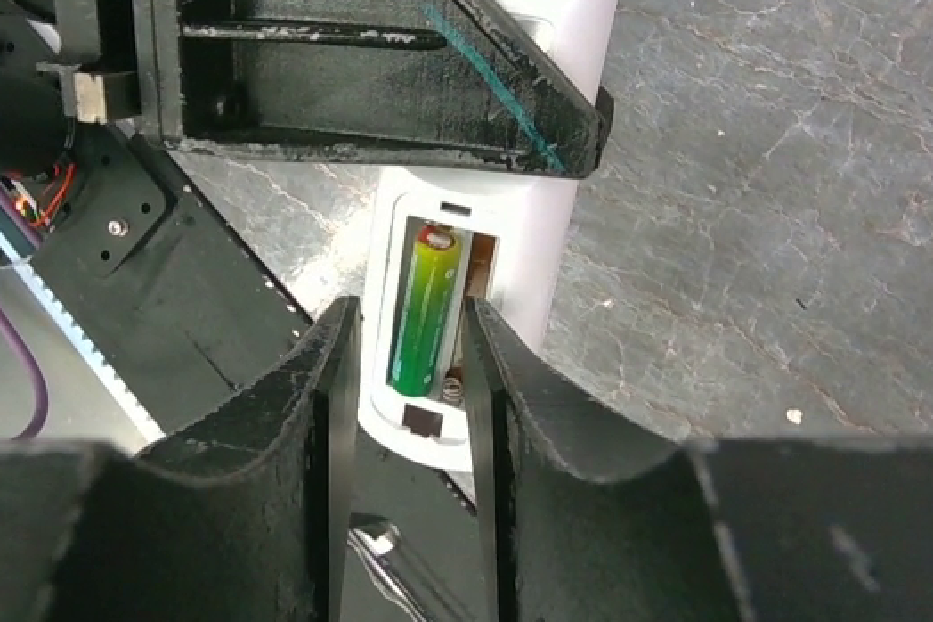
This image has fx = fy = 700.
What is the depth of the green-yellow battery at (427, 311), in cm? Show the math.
Real size ≈ 1.0 cm
Edge pixels: (403, 307), (446, 315)
Size in pixels = √((446 − 403)² + (315 − 307)²) = 44 px
Distance from the camera = focal length × real size / size in pixels = 700 × 1.0 / 44 = 15.9 cm
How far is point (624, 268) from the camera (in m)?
0.341
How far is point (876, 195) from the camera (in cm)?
31.0
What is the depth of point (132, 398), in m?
0.420
